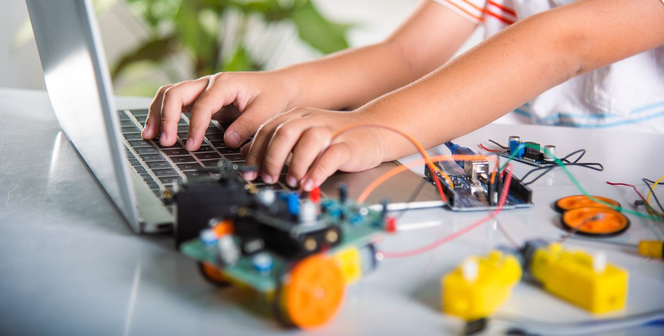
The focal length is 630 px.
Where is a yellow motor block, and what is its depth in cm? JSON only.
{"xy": [580, 278], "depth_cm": 32.4}
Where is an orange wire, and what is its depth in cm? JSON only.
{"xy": [390, 129], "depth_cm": 47.9}
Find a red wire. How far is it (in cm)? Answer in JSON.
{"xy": [457, 232], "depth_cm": 40.9}
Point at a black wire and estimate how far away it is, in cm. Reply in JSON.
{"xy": [551, 168], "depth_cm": 53.4}
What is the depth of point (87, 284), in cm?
35.2
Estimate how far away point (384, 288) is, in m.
0.347
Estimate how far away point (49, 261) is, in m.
0.375
